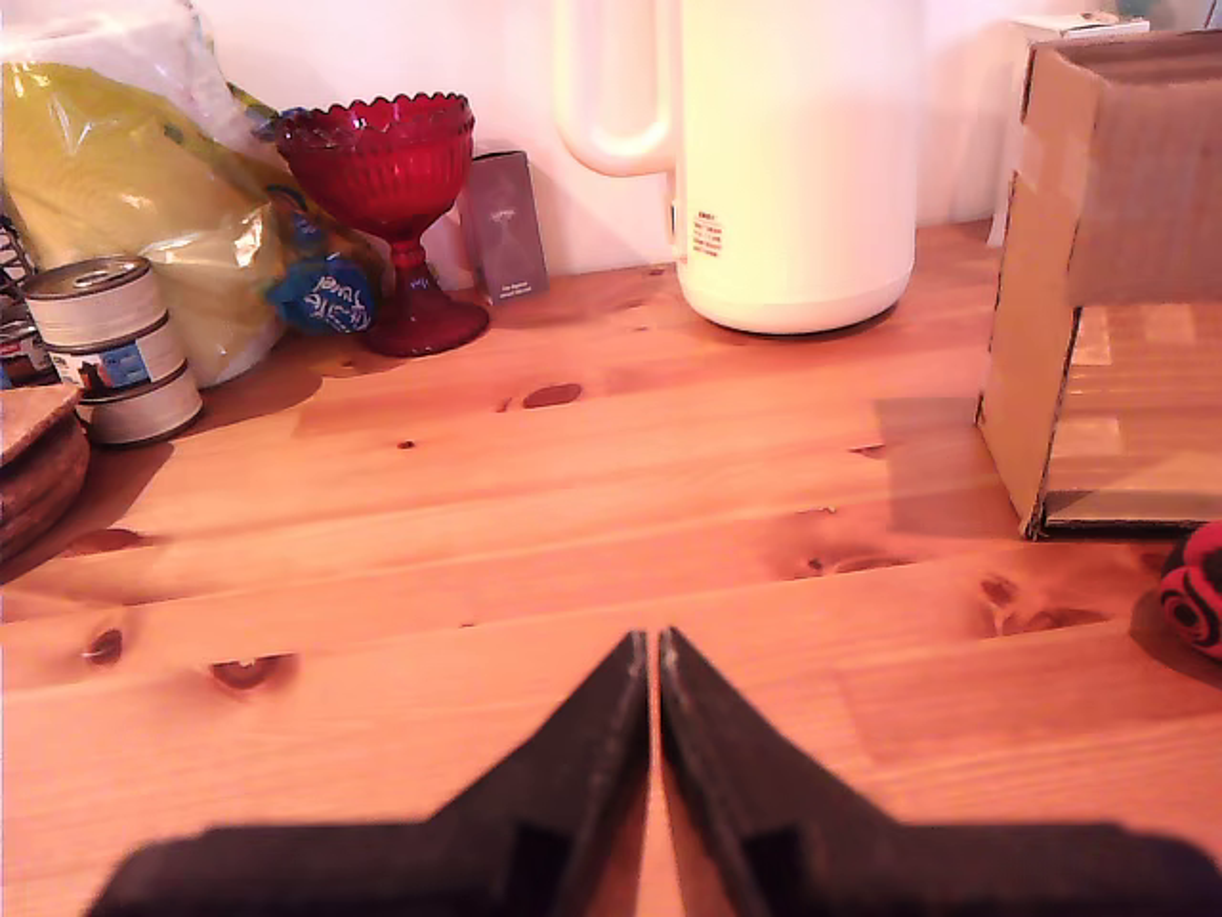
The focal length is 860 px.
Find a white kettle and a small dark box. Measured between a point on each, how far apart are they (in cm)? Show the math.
White kettle: pixel (791, 153), depth ≈ 48.9 cm
Small dark box: pixel (503, 222), depth ≈ 64.2 cm
Difference across the image ≈ 18.3 cm
Depth difference = 64.2 − 48.9 = 15.3 cm
Distance = √(difference across the image² + depth difference²) = √(18.3² + 15.3²) = 23.9 cm
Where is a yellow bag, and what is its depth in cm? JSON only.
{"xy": [113, 190], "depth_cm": 48.8}
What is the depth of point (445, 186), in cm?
55.1
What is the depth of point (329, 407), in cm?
53.2
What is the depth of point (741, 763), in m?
0.090
